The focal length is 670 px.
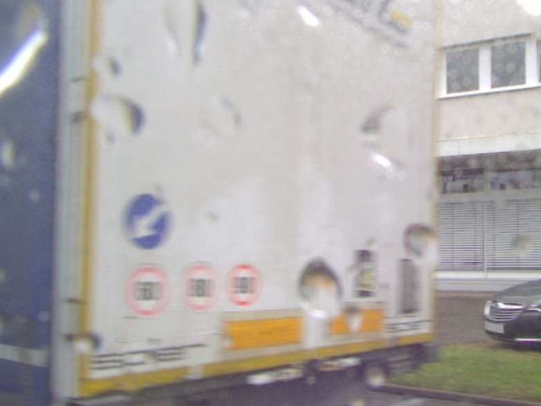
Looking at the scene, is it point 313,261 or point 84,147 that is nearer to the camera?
point 84,147

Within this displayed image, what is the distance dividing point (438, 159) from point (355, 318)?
3.78ft

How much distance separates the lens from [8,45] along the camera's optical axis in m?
2.60

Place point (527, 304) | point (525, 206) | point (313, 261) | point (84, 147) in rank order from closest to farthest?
point (84, 147), point (313, 261), point (527, 304), point (525, 206)

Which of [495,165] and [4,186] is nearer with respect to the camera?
[4,186]

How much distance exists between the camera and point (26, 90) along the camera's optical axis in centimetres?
254

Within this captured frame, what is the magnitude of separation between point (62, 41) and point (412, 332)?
7.97 feet

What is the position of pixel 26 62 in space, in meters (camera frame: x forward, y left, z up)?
(2.54, 0.83, 0.46)

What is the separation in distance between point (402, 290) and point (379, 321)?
26 cm

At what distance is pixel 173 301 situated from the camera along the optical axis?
2.60 metres

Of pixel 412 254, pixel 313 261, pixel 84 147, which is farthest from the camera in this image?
pixel 412 254

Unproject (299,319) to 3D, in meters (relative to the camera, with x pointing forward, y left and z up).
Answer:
(3.14, -0.14, -0.52)

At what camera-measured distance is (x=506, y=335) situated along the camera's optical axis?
8777mm

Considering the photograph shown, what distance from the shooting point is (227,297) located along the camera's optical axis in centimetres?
281

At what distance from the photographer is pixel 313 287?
3.23m

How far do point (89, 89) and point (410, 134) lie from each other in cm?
216

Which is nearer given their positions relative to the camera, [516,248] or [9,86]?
[9,86]

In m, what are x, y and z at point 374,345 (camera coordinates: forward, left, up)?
(3.63, -0.58, -0.75)

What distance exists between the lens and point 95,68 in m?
2.36

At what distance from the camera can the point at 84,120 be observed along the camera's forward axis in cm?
229

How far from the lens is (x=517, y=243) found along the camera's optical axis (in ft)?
62.0

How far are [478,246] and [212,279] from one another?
18.1m

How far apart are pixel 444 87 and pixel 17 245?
9.06ft
